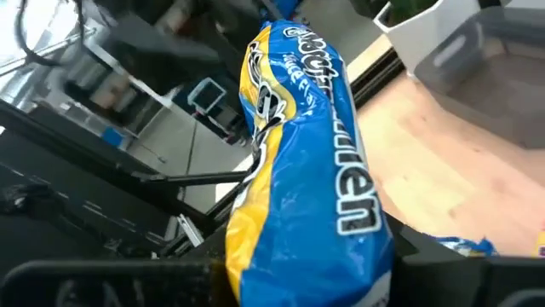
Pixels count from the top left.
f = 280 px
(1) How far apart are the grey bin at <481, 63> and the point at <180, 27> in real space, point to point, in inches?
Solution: 18.7 inches
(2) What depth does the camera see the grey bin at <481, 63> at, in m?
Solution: 0.443 meters
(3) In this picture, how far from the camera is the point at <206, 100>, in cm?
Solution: 259.9 centimeters
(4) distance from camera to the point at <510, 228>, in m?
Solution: 0.303 meters
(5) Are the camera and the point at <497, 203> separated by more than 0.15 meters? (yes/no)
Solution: Yes
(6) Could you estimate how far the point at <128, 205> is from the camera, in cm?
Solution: 283.7 centimeters
